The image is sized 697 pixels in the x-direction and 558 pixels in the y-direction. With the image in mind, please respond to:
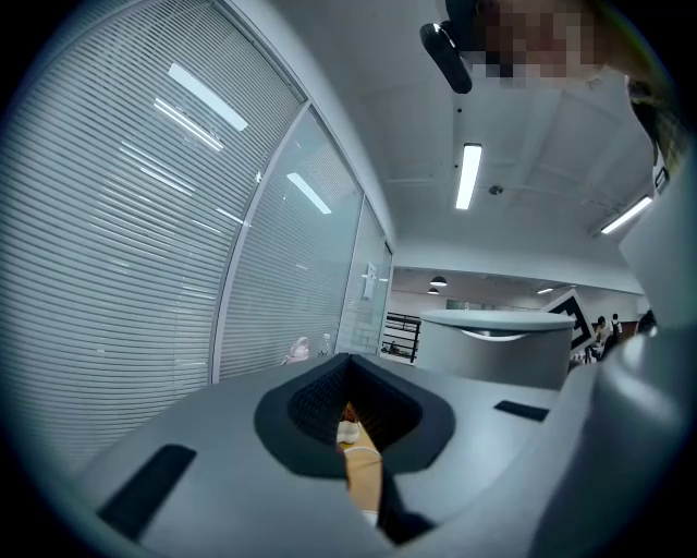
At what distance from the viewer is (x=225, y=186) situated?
1.665ft

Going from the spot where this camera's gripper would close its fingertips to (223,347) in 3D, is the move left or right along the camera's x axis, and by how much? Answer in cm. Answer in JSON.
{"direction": "left", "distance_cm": 55.2}

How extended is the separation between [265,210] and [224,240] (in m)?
0.24

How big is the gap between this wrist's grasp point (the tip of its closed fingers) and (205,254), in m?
0.68

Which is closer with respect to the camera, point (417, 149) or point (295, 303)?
point (295, 303)

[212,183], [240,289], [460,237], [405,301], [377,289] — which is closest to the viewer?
[212,183]

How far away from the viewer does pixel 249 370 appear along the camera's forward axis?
2.256 ft

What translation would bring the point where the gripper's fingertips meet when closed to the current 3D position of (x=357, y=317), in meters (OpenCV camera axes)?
(0.084, 0.440, 1.808)

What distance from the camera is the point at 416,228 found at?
351.3cm

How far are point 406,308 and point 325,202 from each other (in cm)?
524.4

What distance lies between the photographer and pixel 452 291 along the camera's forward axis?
5.17m

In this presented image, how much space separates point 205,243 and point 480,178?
3.53m

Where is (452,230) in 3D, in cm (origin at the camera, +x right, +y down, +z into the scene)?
(226.4, -101.4, 322.1)

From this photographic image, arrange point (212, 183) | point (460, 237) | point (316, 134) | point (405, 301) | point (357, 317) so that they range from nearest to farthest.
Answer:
1. point (212, 183)
2. point (316, 134)
3. point (357, 317)
4. point (460, 237)
5. point (405, 301)

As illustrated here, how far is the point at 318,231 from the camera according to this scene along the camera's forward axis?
3.558 feet

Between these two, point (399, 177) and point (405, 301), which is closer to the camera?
point (399, 177)

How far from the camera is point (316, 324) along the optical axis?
1.18 m

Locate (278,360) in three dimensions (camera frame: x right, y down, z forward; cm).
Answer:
(-42.0, 49.2, 85.6)

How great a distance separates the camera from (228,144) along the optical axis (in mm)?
456

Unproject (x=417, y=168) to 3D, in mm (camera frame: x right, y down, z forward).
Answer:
(1159, -1854, 2404)

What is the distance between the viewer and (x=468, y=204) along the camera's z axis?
195.7 cm

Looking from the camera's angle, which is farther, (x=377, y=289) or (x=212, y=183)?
(x=377, y=289)

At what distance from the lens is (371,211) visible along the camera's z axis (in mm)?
1969

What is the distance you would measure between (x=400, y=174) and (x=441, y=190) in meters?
0.86

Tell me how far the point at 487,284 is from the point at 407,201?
4219 millimetres

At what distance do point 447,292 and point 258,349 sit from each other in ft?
19.41

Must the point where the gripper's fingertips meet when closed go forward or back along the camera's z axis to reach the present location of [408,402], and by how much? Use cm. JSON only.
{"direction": "back", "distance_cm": 5.2}
